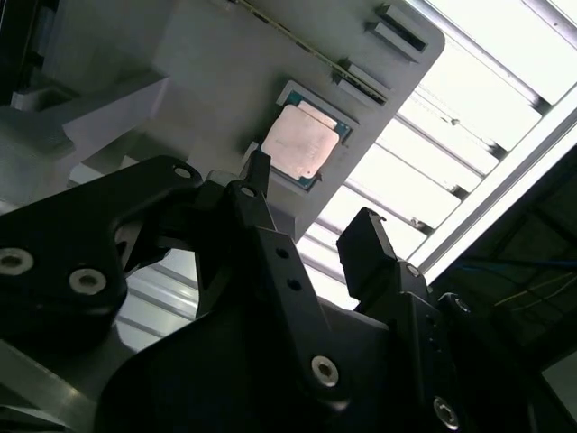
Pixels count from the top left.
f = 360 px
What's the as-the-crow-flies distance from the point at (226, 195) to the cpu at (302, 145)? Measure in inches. 5.6 in.
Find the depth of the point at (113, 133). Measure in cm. 18.6 cm.
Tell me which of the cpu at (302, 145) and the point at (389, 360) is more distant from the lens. The cpu at (302, 145).
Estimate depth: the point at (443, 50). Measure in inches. 8.8 in.
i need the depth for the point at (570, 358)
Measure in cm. 108.1 cm.
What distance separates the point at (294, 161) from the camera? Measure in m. 0.248 m.
